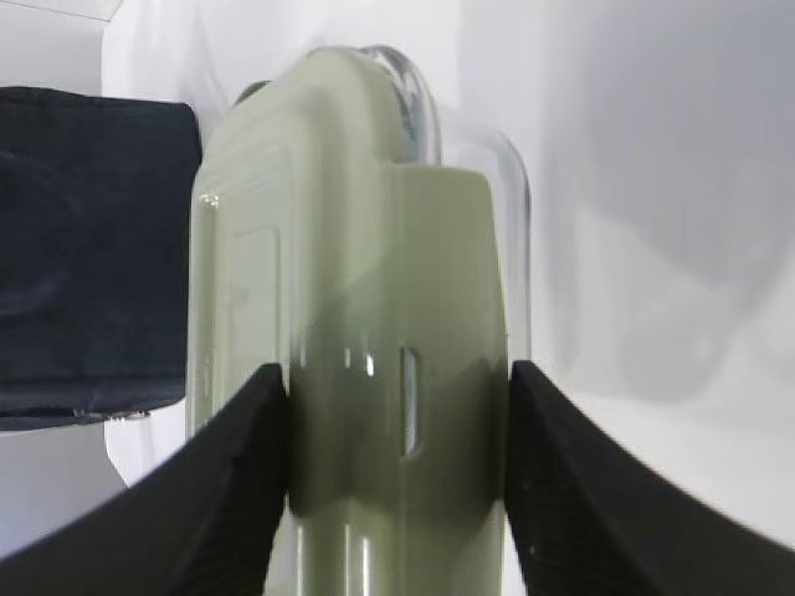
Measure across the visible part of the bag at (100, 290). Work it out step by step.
Actual size ≈ 24.6 cm
Edges: (100, 97), (100, 422)
Size in the image = 422 − 97 = 325 px
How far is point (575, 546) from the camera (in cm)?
7.6
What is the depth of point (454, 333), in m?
0.10
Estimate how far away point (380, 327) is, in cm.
10.0
